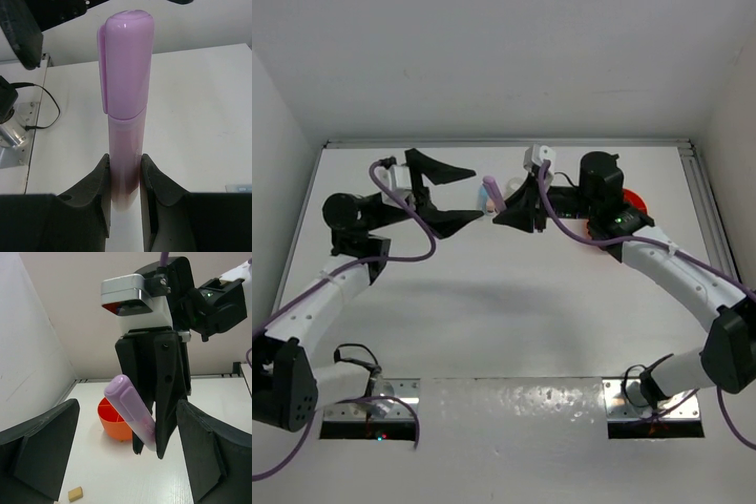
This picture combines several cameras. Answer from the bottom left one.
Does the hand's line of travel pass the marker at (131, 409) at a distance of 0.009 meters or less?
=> no
